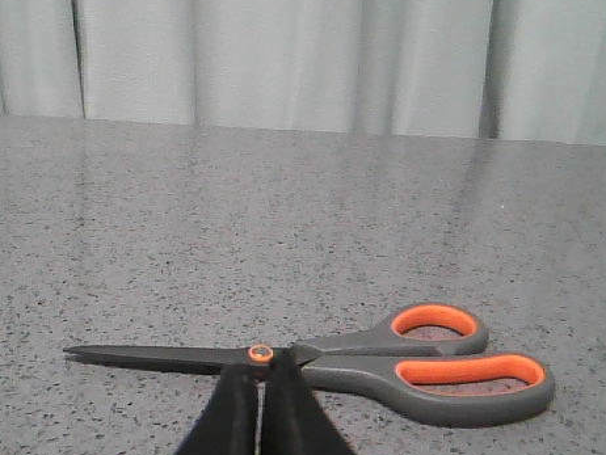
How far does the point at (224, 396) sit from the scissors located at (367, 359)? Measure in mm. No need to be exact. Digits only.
183
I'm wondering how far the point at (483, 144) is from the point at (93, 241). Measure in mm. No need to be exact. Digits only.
419
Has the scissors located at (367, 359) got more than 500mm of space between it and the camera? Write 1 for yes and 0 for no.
0
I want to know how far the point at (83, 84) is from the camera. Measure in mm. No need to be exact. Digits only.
586
